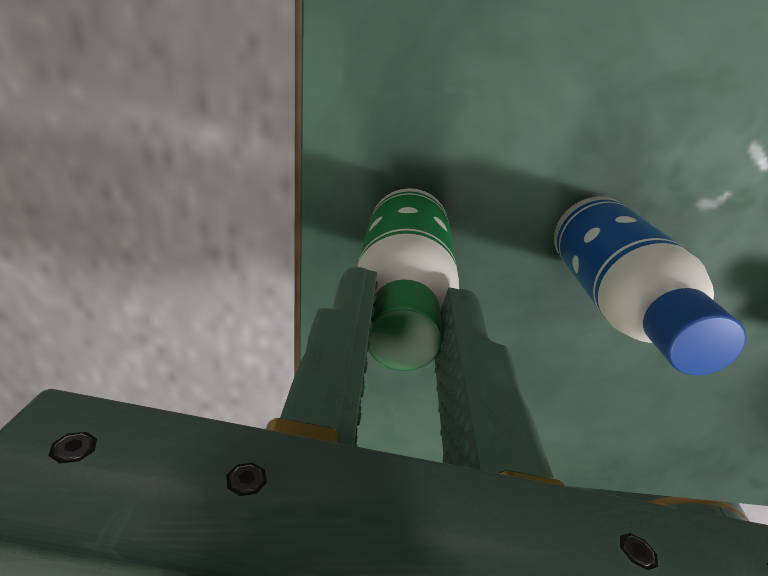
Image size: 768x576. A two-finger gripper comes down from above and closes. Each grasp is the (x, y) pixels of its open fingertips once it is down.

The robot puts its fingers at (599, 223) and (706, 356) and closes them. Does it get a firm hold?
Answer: Yes

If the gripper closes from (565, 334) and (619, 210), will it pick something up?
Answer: No

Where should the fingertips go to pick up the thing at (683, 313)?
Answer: [[601, 368], [732, 216]]

